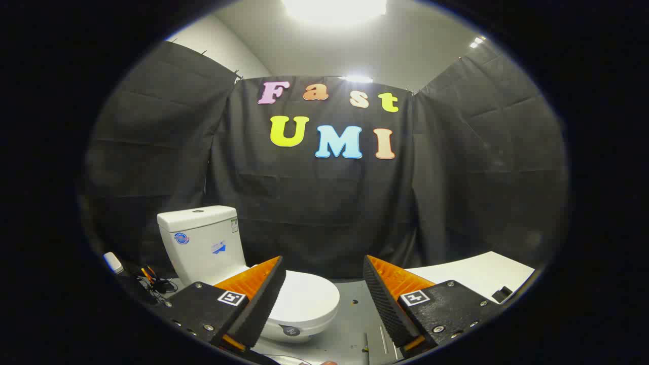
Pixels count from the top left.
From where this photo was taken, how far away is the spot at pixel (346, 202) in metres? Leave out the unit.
1.18
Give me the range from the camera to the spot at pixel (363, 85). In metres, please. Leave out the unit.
1.31
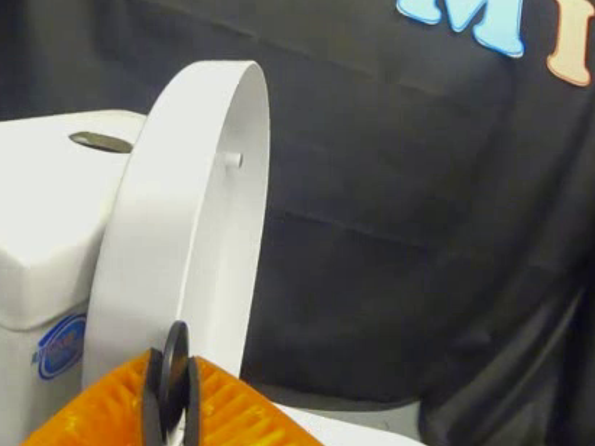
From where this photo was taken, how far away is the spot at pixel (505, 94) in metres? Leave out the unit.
1.08
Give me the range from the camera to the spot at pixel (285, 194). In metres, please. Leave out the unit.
1.03
